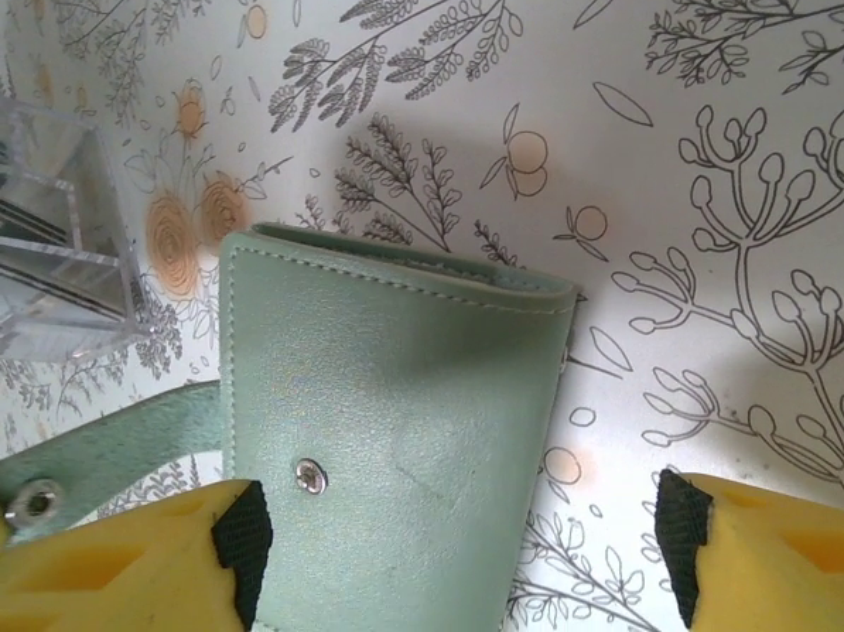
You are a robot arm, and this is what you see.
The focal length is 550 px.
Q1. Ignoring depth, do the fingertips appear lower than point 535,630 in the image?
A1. No.

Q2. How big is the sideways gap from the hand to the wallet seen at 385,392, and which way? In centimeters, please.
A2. 1.5 cm left to line up with the wallet seen at 385,392.

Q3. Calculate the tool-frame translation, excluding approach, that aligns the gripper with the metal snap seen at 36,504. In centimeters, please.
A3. To line the gripper up with the metal snap seen at 36,504 in its own frame, it should move 9.5 cm left and 2.3 cm down.

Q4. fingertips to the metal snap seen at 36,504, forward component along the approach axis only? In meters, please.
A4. 0.022 m from the fingertips.

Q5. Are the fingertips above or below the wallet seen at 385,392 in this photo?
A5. The fingertips appear below the wallet seen at 385,392 in the photo.

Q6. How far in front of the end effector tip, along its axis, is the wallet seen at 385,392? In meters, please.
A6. Around 0.023 m to go.

